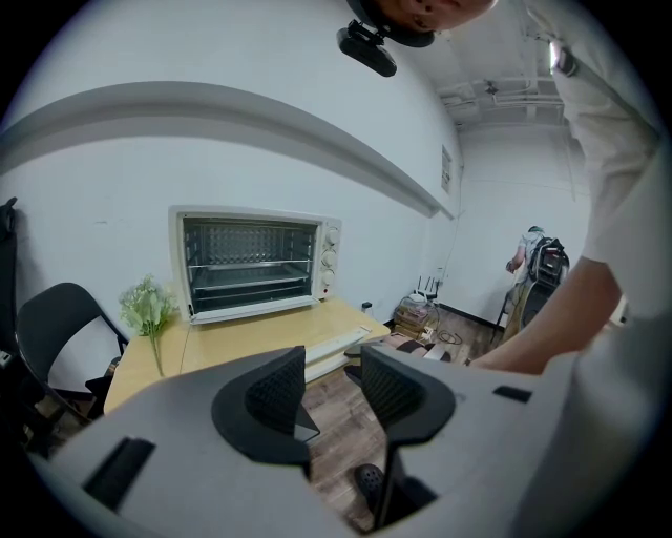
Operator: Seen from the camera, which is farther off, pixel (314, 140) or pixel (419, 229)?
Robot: Pixel (419, 229).
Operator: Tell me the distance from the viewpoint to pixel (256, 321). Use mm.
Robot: 376 millimetres.
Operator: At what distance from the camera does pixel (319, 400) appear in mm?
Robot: 827 millimetres.
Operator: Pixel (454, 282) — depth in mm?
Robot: 2240 millimetres.
